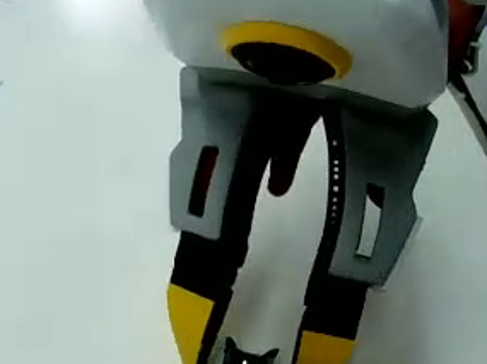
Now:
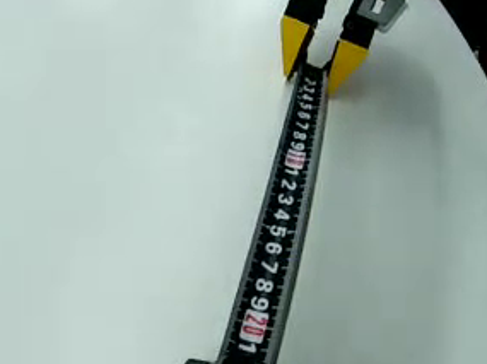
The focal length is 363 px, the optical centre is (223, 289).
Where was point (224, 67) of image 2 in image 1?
hidden
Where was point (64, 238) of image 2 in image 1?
[70, 272]
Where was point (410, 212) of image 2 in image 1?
hidden
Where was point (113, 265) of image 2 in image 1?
[116, 296]
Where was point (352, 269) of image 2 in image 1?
hidden
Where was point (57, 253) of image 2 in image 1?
[63, 286]
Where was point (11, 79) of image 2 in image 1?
[19, 130]
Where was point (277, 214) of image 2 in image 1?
moved
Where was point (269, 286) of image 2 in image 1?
moved
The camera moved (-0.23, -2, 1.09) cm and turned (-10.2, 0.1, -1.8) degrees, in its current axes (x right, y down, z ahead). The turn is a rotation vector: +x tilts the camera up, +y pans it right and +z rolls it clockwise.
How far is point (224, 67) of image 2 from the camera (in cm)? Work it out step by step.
Match in image 1: hidden, so can't triangulate
Depth by eye ~ 24.3 cm
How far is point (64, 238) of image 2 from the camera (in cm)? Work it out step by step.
Match in image 1: (70, 272)
Lens distortion: too large to triangulate
Depth by eye ~ 18.5 cm
